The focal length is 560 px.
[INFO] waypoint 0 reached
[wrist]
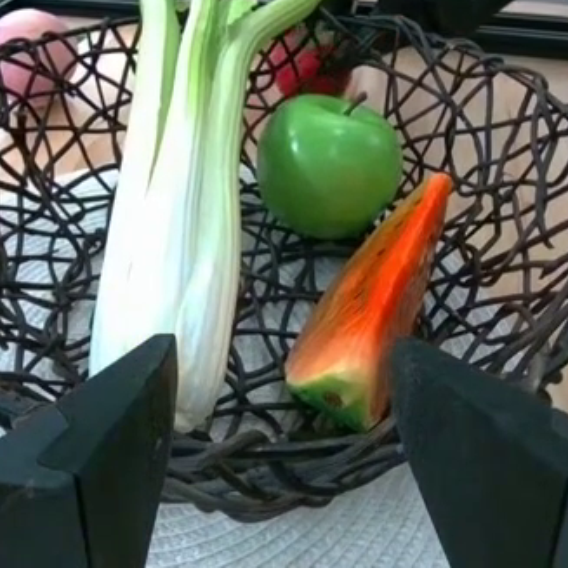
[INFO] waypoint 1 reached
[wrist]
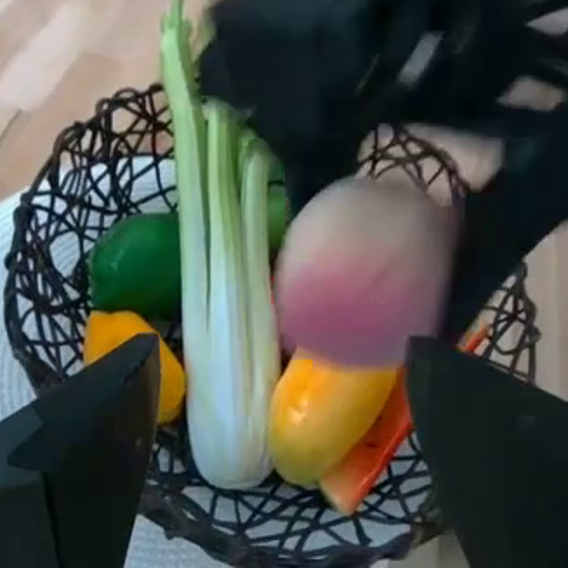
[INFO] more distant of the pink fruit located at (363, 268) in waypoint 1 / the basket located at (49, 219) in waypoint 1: basket
